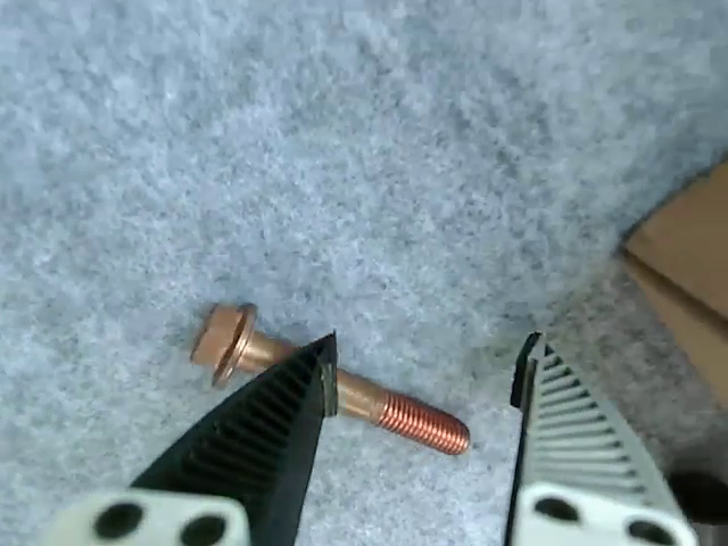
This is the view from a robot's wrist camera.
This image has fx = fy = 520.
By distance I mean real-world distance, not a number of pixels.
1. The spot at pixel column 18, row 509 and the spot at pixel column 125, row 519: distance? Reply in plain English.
The distance from the spot at pixel column 18, row 509 to the spot at pixel column 125, row 519 is 3.7 inches.
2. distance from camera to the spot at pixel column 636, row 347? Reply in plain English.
The spot at pixel column 636, row 347 lies at roughly 4.8 inches from the camera.
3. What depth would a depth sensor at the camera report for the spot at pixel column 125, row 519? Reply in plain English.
In this image, the depth of the spot at pixel column 125, row 519 is roughly 2.9 inches.
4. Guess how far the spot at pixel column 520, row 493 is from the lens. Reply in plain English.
Along the camera's viewing axis, the spot at pixel column 520, row 493 is 3.0 inches out.
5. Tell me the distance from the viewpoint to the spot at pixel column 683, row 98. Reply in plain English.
Judging by eye, the spot at pixel column 683, row 98 is 3.9 inches from the camera.
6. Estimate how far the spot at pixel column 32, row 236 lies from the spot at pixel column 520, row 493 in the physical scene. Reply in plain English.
The segment joining the spot at pixel column 520, row 493 and the spot at pixel column 32, row 236 has a length of 4.2 inches.
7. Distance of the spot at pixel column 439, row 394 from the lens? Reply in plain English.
The depth at the spot at pixel column 439, row 394 is 5.0 inches.
